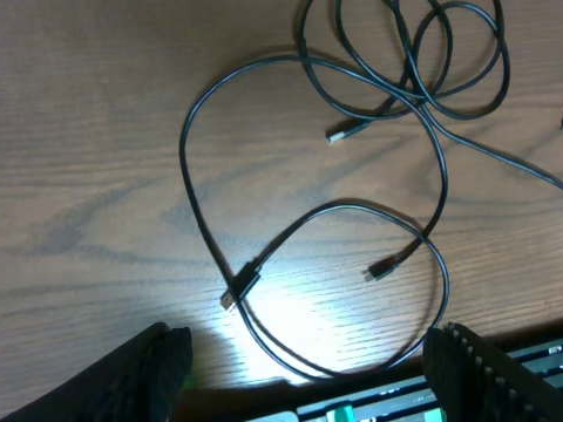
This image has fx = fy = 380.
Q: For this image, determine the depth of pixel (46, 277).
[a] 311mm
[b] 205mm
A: a
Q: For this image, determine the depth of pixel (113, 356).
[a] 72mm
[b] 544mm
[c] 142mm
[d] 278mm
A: a
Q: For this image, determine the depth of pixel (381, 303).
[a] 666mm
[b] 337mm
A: b
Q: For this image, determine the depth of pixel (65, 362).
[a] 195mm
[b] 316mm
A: b
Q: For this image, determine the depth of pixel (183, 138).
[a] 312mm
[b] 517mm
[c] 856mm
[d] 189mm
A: a
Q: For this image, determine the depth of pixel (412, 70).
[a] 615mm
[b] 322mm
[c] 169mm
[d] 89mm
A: b
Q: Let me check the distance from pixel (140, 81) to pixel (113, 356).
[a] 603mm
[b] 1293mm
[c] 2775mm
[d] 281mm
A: d
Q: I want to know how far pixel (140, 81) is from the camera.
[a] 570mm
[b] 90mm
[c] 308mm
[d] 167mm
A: c
